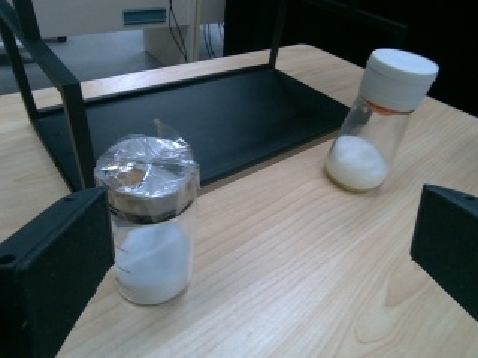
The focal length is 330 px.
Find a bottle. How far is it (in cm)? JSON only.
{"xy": [399, 75], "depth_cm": 25.8}
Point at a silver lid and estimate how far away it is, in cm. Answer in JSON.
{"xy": [147, 167], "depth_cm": 17.2}
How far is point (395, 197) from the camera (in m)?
0.36
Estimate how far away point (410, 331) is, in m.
0.24
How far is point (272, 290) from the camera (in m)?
0.25
